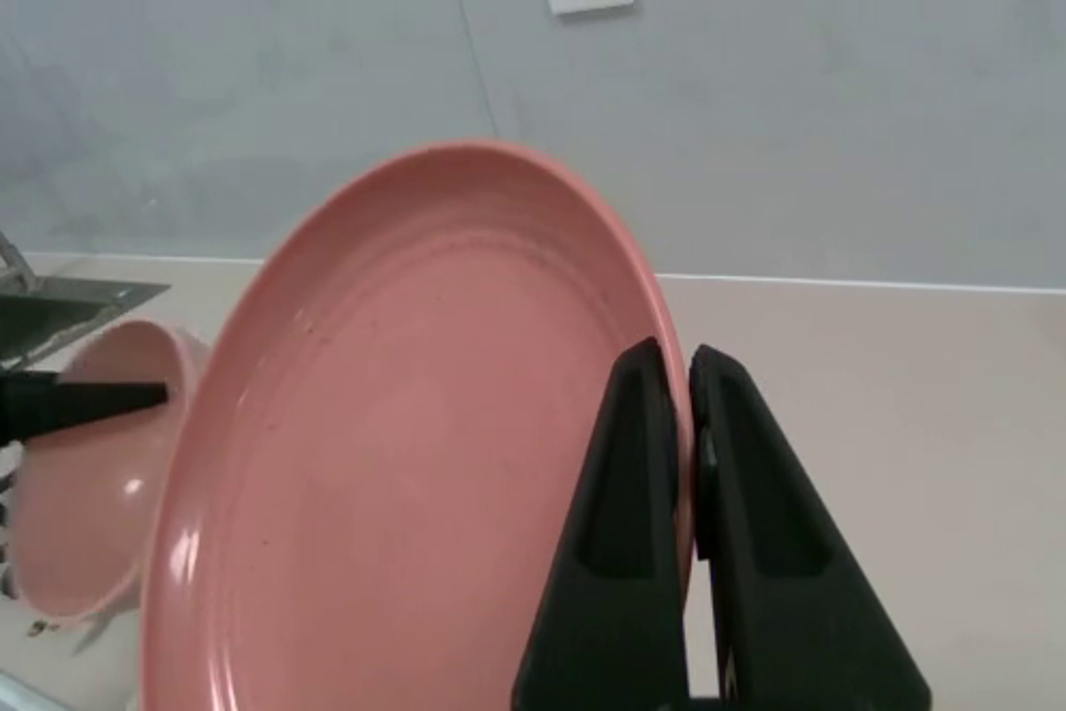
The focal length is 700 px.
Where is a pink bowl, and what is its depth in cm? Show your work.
Location: (93, 467)
Opposite edges: (54, 617), (137, 322)
Size in pixels = sqrt((137 - 54)^2 + (617 - 322)^2) = 306 px
Actual size ≈ 14.5 cm
Distance = focal length * actual size / size in pixels = 700 * 14.5 / 306 = 33.2 cm
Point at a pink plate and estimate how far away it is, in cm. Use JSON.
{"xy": [442, 313], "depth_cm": 17.0}
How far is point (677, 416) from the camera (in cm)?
10.6
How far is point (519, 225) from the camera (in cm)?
15.8
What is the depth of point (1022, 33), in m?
0.512
